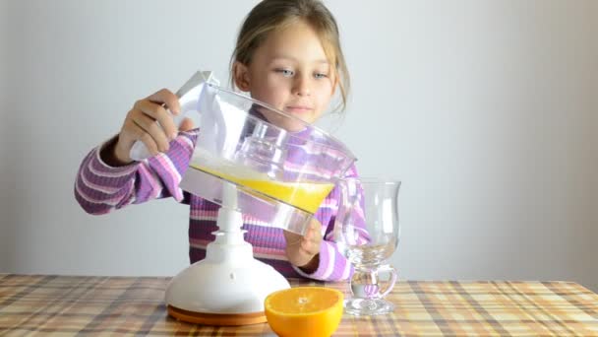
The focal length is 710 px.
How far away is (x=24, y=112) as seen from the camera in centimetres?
167

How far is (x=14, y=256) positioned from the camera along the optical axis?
68.0 inches

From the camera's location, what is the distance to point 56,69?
5.45 ft

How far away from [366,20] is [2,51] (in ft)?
2.78

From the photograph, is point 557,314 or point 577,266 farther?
point 577,266

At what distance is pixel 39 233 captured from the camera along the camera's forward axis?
5.61ft

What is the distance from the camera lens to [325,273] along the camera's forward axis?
1.02 meters

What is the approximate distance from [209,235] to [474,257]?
2.46ft

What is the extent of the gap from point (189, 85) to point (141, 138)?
0.10 m

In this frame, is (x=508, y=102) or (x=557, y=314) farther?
(x=508, y=102)

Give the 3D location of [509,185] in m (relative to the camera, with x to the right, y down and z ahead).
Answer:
(0.50, 0.04, 1.68)

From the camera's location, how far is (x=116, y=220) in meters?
1.69

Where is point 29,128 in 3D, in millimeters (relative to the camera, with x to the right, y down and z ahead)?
(-636, -94, 1679)

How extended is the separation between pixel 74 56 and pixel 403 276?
0.93 metres

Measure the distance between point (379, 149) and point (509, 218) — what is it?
354 mm

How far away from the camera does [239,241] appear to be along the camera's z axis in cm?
81

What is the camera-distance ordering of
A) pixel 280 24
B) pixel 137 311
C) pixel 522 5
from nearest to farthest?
pixel 137 311 < pixel 280 24 < pixel 522 5

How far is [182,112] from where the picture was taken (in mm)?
776

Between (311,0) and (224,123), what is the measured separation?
0.66 m

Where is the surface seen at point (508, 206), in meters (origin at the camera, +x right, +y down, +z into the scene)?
(0.50, 0.09, 1.69)

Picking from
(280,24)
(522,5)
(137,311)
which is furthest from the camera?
(522,5)

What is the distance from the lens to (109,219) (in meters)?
1.69
